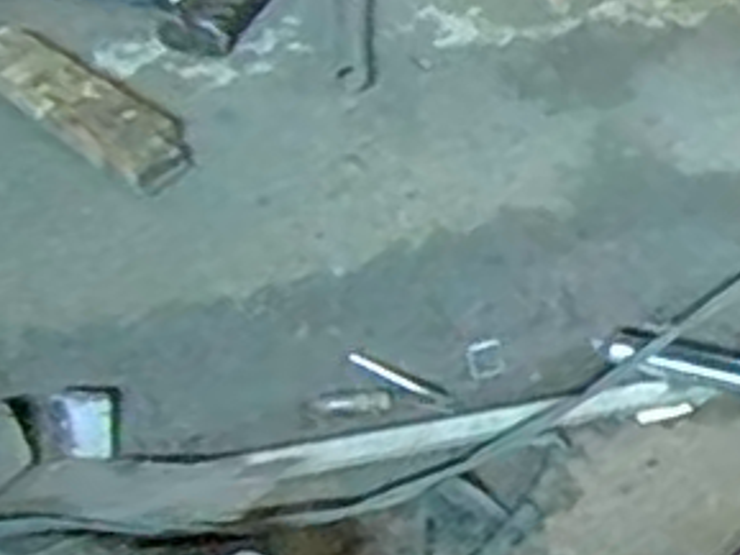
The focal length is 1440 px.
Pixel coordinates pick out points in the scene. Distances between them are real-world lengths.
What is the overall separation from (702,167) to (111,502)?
397mm

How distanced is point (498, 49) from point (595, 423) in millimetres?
304

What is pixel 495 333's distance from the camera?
82.3 cm

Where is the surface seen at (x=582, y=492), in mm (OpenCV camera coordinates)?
(111, 113, 745)

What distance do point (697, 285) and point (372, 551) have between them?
0.254 metres

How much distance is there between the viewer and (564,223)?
2.773 ft

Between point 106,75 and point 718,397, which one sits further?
point 106,75

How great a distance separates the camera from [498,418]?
0.781 m

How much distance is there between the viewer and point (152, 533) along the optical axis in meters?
0.728

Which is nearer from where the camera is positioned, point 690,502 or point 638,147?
point 690,502

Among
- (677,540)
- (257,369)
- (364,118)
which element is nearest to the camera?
(677,540)

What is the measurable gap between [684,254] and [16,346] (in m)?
0.381

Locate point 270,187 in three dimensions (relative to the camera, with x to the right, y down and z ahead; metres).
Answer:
(-0.060, -0.054, 0.879)

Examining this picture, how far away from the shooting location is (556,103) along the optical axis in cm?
92.1

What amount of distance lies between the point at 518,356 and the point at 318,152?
0.188 m

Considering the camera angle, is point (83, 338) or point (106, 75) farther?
point (106, 75)

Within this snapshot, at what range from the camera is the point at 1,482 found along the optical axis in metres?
0.767

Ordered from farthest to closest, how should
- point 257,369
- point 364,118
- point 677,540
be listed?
point 364,118, point 257,369, point 677,540

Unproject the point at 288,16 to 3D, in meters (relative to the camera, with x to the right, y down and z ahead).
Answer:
(-0.056, -0.180, 1.000)

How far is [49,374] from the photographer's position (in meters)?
0.812

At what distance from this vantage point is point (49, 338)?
818mm

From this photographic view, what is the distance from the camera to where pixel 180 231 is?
0.856m

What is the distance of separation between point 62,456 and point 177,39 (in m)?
0.326
